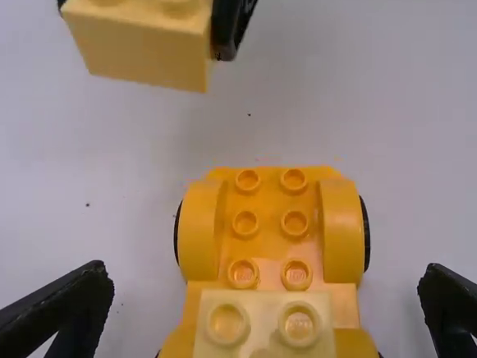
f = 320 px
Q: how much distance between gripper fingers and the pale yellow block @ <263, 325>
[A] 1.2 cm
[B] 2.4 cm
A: B
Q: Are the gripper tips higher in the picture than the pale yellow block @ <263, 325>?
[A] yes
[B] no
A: A
